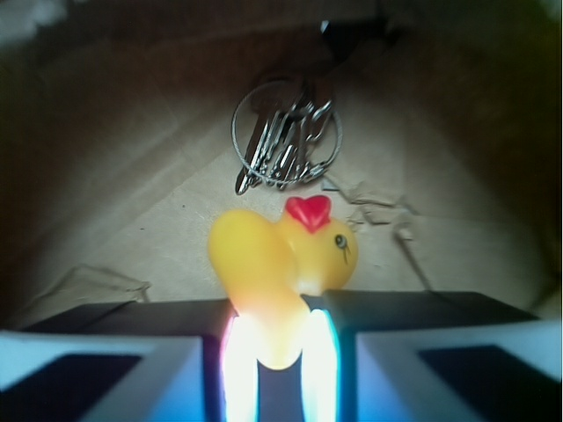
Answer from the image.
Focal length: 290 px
<question>Which lies at the greater depth: the point at x=40, y=61 or the point at x=380, y=101?</question>
<answer>The point at x=380, y=101 is further away.</answer>
<question>What's the distance to the point at x=365, y=118 from the camera position?</question>
<answer>About 13.9 centimeters.</answer>
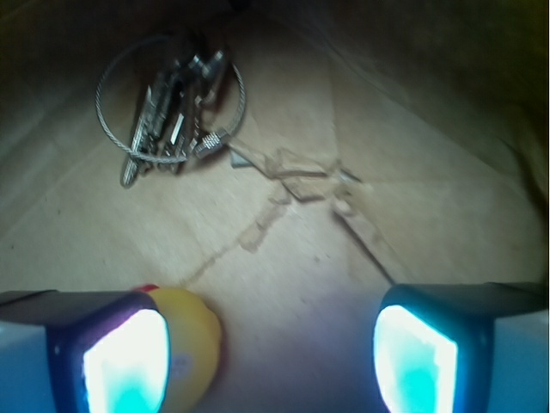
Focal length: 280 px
<question>Which lies at the greater depth: the point at x=244, y=55 or the point at x=195, y=354?</question>
<answer>The point at x=244, y=55 is further away.</answer>
<question>What's the distance to the point at x=176, y=249 from the camera position?</question>
<answer>About 9.4 centimeters.</answer>
